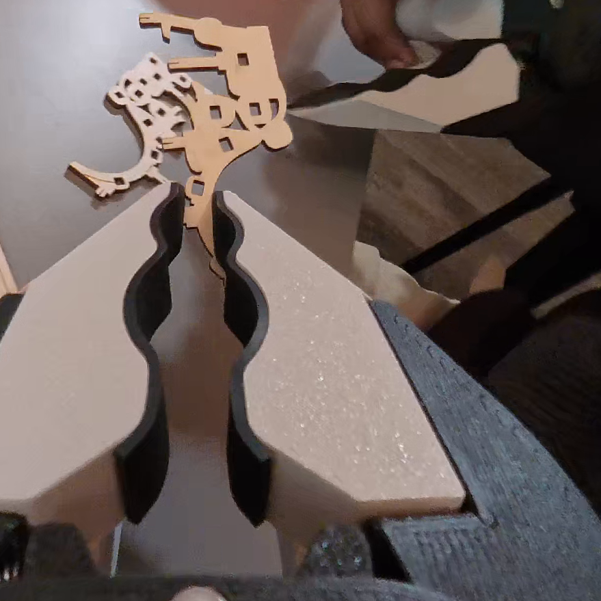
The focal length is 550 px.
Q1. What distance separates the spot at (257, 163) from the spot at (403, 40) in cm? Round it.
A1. 9 cm

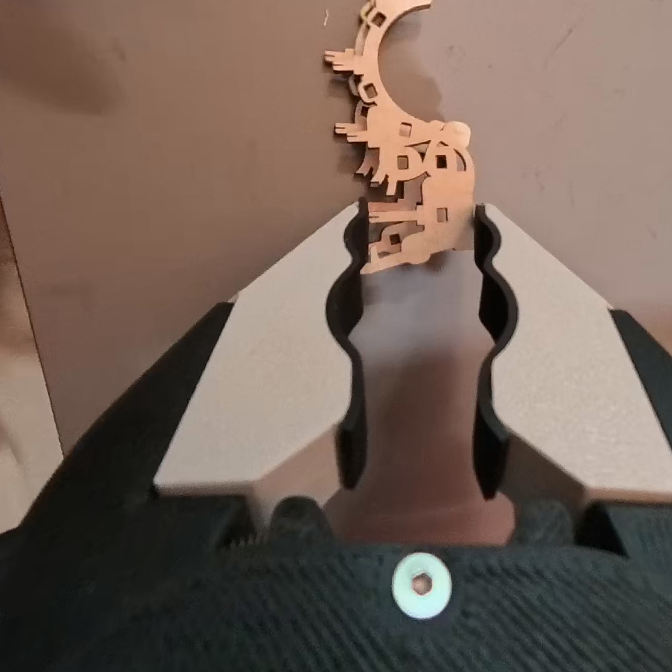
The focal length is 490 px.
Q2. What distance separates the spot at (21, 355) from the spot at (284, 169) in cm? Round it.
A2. 16 cm

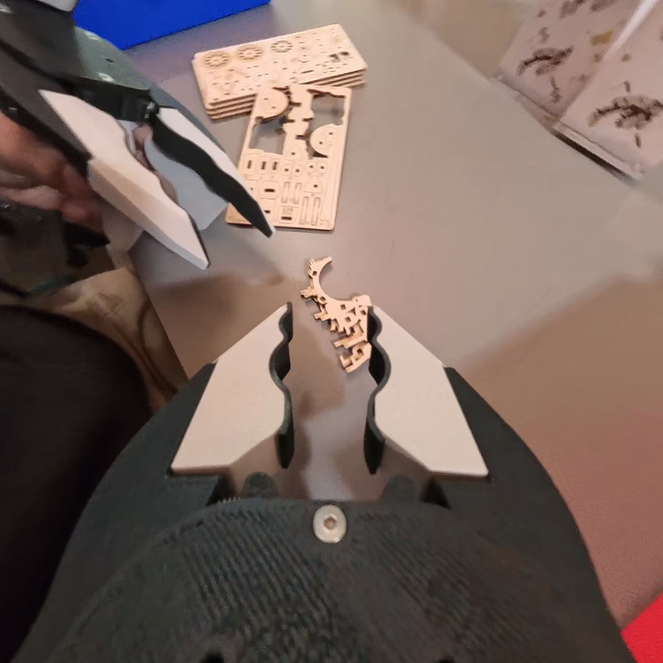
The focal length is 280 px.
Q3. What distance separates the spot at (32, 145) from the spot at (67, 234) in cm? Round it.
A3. 124 cm

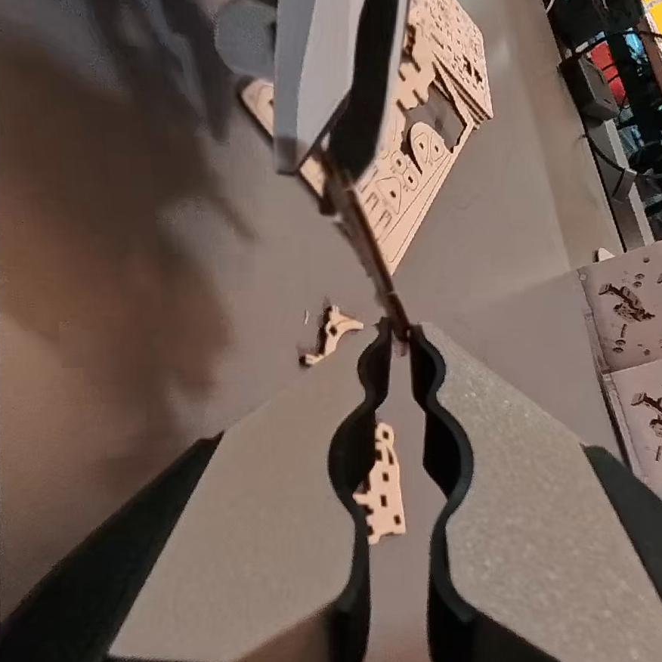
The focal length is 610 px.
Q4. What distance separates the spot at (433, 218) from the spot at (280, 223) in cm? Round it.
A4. 12 cm

